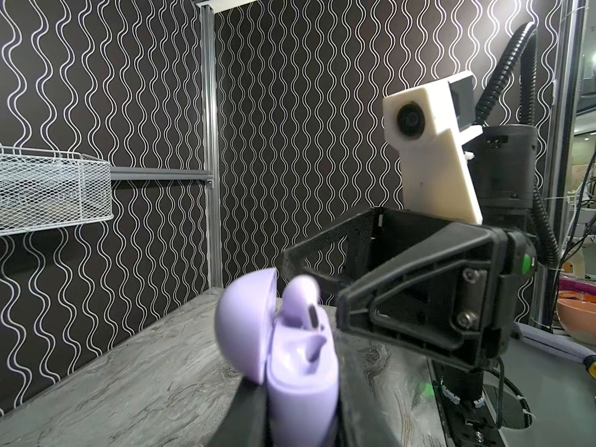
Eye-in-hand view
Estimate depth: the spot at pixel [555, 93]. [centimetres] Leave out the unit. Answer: 56.5
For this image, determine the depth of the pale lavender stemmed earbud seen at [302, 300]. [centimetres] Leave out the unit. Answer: 8.2
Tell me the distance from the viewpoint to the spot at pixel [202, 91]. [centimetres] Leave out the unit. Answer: 89.8
